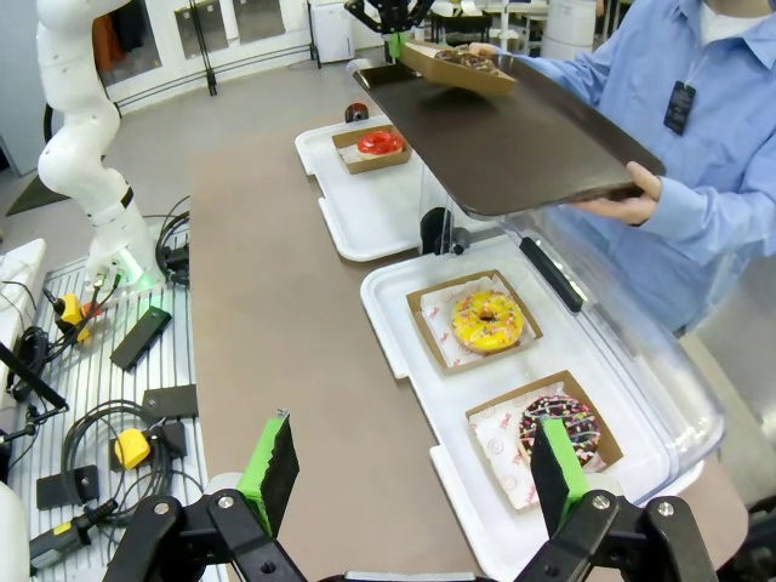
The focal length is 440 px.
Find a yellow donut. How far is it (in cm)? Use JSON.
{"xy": [486, 320], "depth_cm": 55.6}
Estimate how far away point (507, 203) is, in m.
0.415
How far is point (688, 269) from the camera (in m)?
0.541
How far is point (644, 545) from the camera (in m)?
0.088
